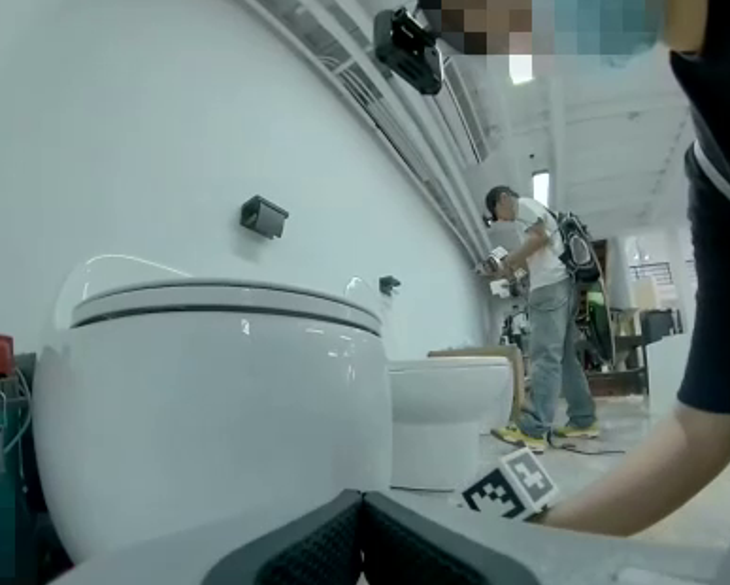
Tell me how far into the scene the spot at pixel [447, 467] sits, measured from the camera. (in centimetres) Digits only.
79.2
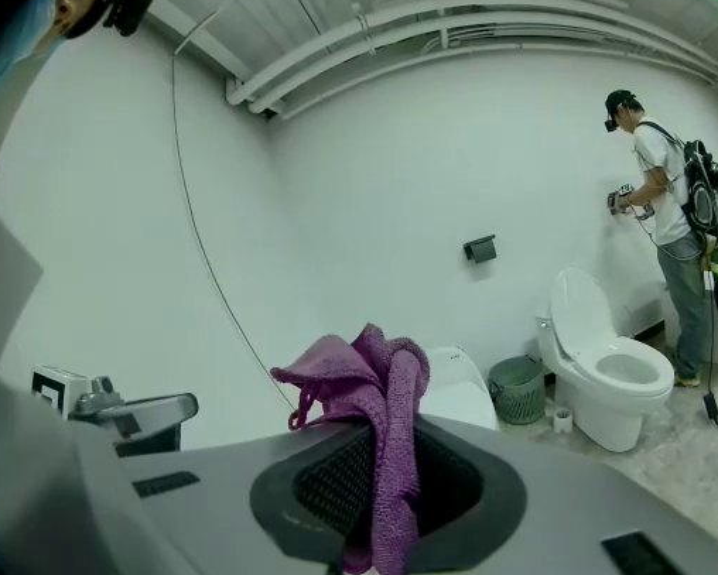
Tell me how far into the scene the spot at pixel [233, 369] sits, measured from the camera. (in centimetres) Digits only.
75.2
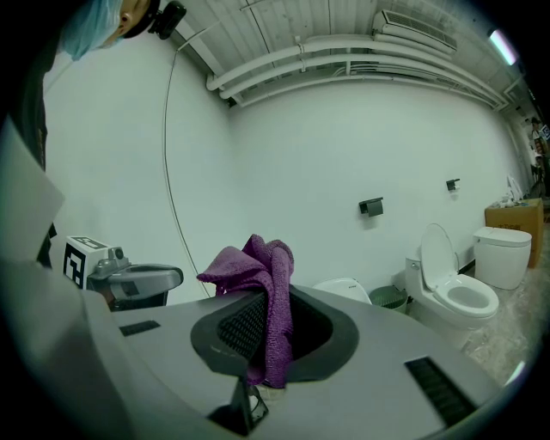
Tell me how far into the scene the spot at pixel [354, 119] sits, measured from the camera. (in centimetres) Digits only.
100.5
